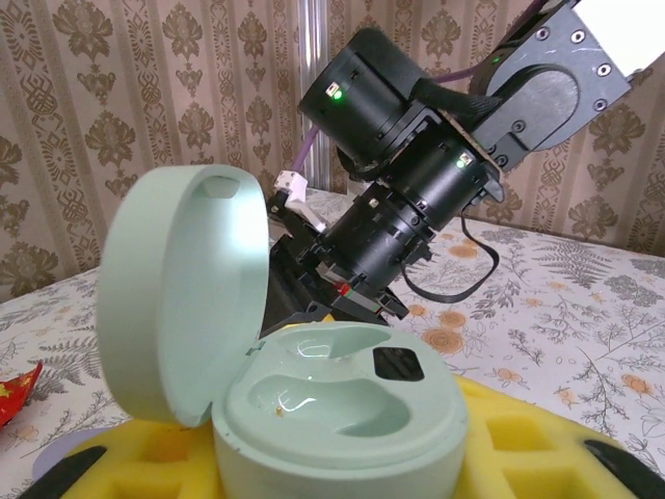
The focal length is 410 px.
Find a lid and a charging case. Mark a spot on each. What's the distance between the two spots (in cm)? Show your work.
Lid: at (183, 288), depth ≈ 6.6 cm
Charging case: at (324, 410), depth ≈ 6.0 cm
Offset in the image plane ≈ 2.9 cm
Depth offset = 6.6 - 6.0 = 0.6 cm
Distance = sqrt(offset in the image plane^2 + depth offset^2) = sqrt(2.9^2 + 0.6^2) = 3.0 cm
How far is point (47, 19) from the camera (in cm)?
45.6
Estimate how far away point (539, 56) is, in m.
0.211
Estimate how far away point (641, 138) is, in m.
0.569
